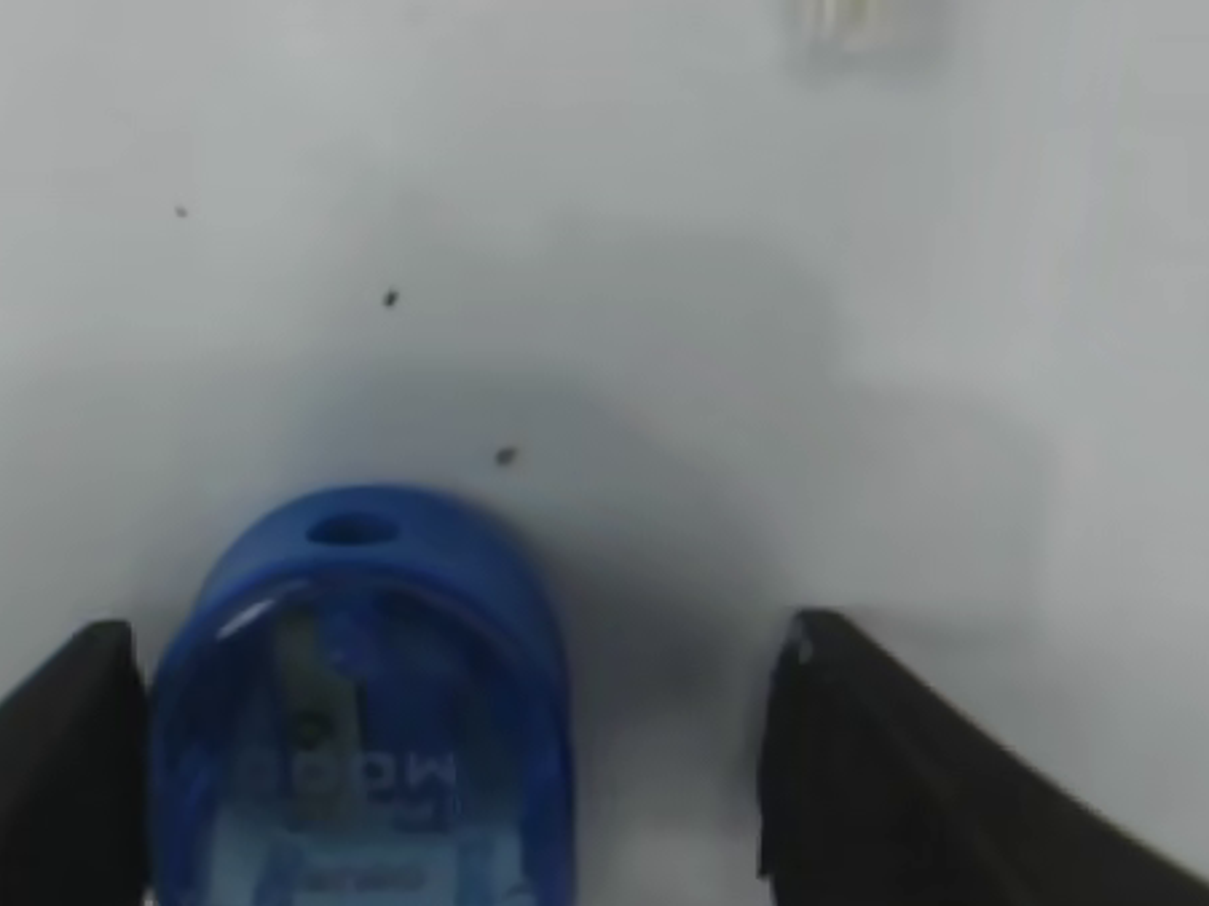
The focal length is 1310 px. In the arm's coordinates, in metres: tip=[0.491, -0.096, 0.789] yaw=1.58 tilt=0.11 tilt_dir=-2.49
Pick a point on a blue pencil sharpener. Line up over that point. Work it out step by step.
Blue pencil sharpener: at (360, 703)
Spot straight below the gripper: (451, 653)
Error right in the image ≈ -0.007 m
Error up in the image ≈ 0.004 m
Image right, in the arm's axes = (cos(yaw), sin(yaw)) = (cos(1.58), sin(1.58)) = (-0.009, 1.000)
Image up, in the arm's axes = (-sin(yaw), cos(yaw)) = (-1.000, -0.009)
Move = error right * image right + error up * image up = -0.007 * (-0.009, 1.000) + 0.004 * (-1.000, -0.009) = (-0.004, -0.007) m
New position = tip + move = (0.491, -0.096) + (-0.004, -0.007) = (0.487, -0.103) m
Length of the move = sqrt((-0.004)^2 + (-0.007)^2) = 0.008 m
Lined up before moving (within 0.02 m)? 0.008 < 0.02, so yes
